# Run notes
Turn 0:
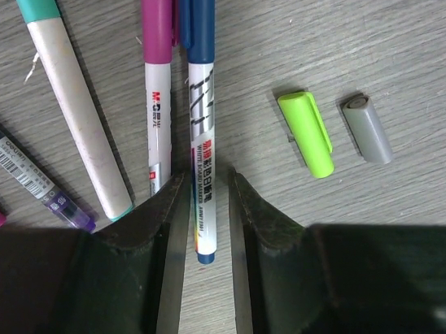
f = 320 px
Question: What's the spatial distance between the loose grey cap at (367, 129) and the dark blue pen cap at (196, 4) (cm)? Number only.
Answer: 8.6

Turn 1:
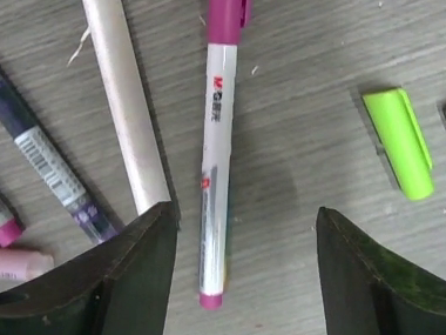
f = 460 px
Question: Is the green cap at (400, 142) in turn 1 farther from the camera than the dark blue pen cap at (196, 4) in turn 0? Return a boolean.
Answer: true

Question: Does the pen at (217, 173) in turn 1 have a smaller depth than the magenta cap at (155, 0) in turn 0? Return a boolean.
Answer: false

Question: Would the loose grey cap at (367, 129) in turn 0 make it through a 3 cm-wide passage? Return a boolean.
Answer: true

